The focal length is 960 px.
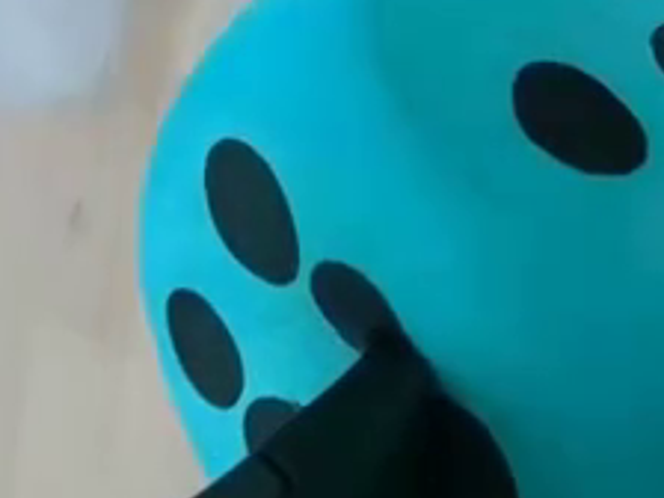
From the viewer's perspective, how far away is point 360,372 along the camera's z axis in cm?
9.3

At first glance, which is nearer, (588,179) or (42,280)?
(588,179)

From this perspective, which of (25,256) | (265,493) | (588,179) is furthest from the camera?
(25,256)

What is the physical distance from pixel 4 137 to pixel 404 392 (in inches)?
11.83

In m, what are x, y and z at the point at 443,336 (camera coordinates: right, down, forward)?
(0.011, 0.008, 0.090)

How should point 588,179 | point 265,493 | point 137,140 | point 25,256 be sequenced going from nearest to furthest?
point 265,493 → point 588,179 → point 137,140 → point 25,256

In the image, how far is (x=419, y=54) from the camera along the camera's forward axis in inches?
4.02

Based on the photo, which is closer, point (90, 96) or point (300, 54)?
point (300, 54)

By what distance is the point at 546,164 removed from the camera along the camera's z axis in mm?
95

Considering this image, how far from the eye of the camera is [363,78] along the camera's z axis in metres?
0.100

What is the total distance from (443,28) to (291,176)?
2.4 centimetres

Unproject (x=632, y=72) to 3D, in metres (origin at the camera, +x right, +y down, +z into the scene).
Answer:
(0.035, -0.021, 0.108)

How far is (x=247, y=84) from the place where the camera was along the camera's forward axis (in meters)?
0.109

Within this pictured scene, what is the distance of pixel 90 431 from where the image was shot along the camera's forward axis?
1.117 ft

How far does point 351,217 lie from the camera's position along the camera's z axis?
9.7cm

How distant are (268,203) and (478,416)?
3.3 centimetres

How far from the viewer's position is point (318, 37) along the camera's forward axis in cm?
10.5

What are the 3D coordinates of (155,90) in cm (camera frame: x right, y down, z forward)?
(-5.4, -5.0, 31.3)

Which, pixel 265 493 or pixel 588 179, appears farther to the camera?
pixel 588 179

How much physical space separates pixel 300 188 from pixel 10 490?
30.1cm

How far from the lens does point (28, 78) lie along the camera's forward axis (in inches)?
13.72

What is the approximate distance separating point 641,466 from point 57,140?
28.7cm
